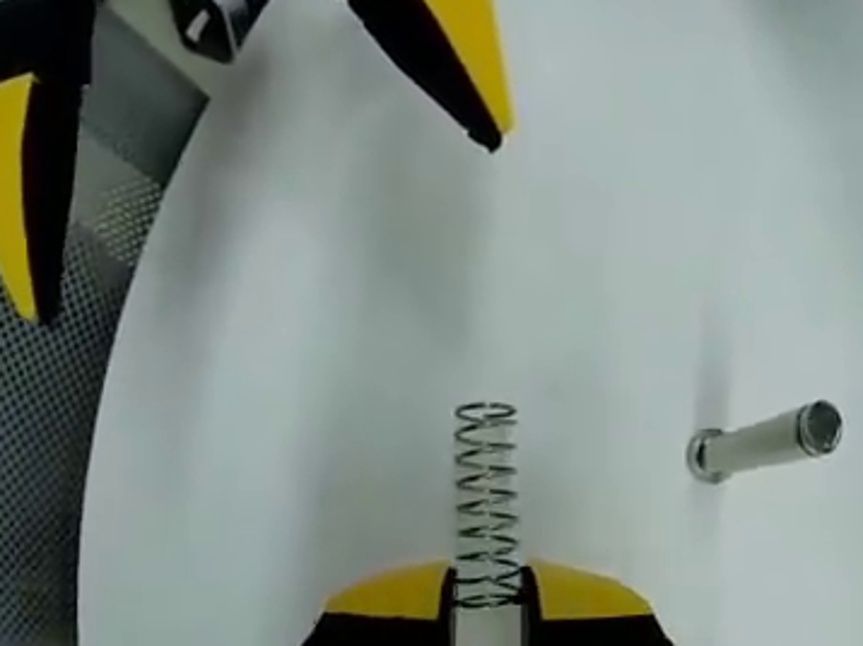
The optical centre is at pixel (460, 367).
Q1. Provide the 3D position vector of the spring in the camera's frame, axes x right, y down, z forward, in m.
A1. 0.005, 0.040, 0.140

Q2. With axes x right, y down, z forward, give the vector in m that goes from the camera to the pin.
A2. 0.068, 0.022, 0.103

